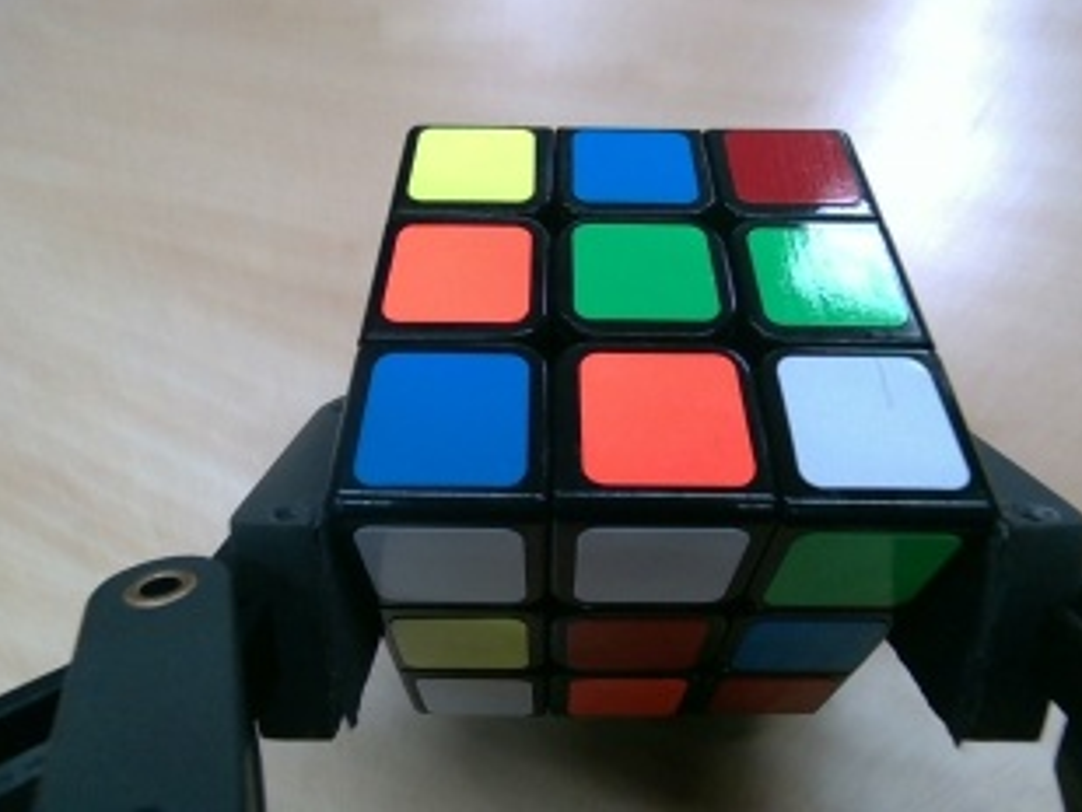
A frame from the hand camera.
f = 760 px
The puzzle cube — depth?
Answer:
7.4 centimeters
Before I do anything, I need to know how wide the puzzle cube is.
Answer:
6.0 centimeters
